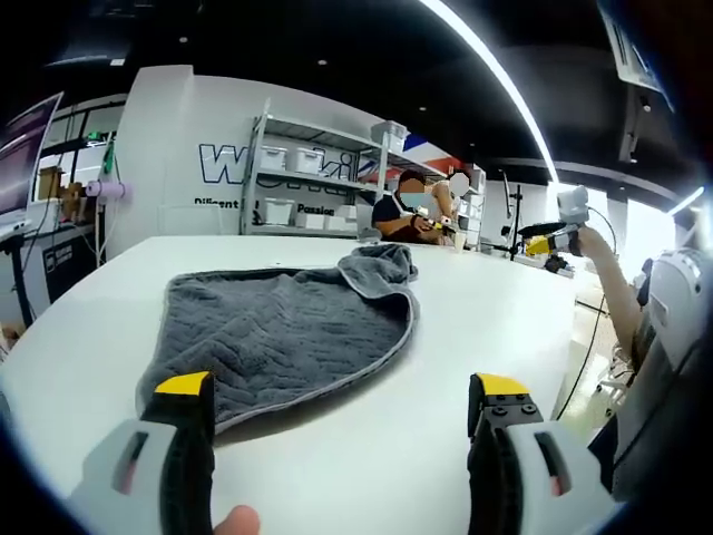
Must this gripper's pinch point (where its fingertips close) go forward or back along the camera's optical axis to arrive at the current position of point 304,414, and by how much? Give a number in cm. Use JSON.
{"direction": "forward", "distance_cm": 2.6}

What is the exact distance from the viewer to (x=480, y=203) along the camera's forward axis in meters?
5.112

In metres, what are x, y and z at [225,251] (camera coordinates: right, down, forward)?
(-0.420, -0.065, 0.692)

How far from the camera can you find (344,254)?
0.862 m

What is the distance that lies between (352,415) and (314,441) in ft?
0.131

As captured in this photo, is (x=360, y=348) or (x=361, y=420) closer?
(x=361, y=420)

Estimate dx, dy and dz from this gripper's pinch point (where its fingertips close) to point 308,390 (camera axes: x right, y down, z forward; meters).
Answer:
(-0.032, 0.040, 0.036)

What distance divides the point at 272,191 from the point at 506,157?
560.4cm

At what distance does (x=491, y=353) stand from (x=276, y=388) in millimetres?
259

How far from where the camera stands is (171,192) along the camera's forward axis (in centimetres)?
209.7

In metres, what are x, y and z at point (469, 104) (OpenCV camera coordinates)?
(2.003, -2.881, 2.946)

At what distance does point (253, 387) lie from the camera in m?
0.149

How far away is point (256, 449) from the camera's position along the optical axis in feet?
0.354

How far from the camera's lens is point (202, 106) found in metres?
1.981

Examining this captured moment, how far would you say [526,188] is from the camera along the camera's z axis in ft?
15.323

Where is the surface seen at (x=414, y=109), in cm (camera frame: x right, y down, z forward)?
(113.1, -297.0, 350.1)

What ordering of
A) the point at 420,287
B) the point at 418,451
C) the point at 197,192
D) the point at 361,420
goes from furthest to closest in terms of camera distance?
the point at 197,192 > the point at 420,287 > the point at 361,420 > the point at 418,451

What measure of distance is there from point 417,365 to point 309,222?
8.792 feet

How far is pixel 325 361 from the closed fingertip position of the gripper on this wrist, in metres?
0.088

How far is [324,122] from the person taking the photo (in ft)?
10.093

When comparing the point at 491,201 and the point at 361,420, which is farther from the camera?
the point at 491,201

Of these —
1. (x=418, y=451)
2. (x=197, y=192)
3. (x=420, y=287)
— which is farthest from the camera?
(x=197, y=192)

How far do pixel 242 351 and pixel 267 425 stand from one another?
64 mm

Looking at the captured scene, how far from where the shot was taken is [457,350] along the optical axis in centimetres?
26.5

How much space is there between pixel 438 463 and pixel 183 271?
0.558 meters

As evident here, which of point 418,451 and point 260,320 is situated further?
point 260,320

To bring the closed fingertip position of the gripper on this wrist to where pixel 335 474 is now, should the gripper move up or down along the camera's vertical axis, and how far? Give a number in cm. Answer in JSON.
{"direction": "down", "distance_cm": 7.0}
